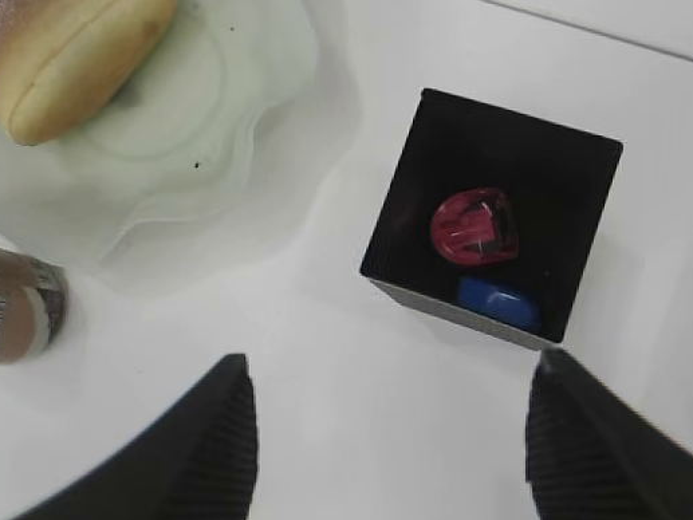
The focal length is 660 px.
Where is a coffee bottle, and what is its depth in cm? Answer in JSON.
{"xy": [3, 318], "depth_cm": 30.8}
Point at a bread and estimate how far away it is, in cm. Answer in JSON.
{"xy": [77, 36], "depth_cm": 32.6}
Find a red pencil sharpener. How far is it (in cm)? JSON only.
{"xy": [472, 225], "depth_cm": 29.6}
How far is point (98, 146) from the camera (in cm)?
37.3
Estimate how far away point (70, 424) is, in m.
0.349
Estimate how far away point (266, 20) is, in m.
0.356
